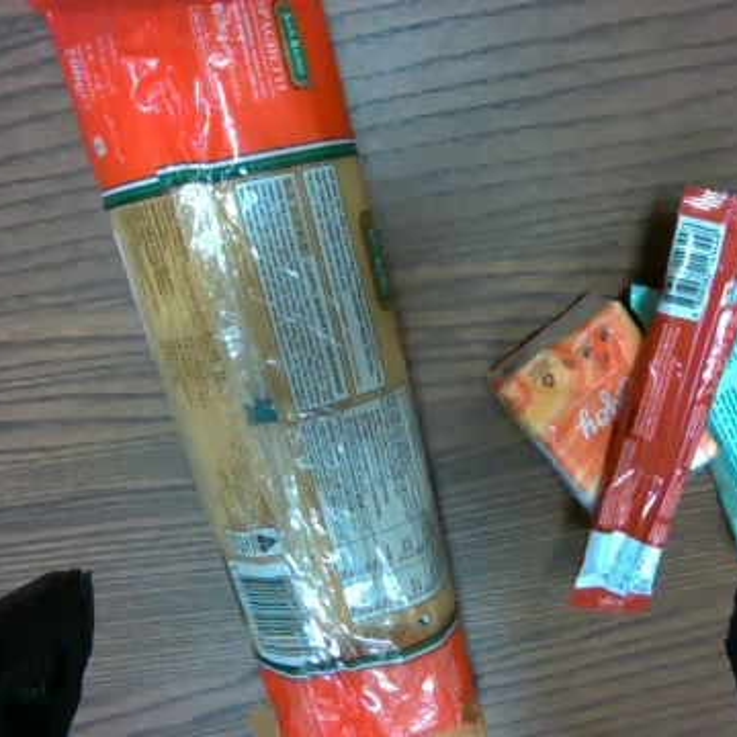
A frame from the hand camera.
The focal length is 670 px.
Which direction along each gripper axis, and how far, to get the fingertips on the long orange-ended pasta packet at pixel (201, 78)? 6.3 centimetres to the left, 6.7 centimetres up, 13.6 centimetres forward.
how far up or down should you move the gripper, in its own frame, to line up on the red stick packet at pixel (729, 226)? 2.3 centimetres up.
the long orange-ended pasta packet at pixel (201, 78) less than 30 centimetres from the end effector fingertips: Yep.
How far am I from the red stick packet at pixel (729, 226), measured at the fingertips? Roughly 17.7 centimetres.
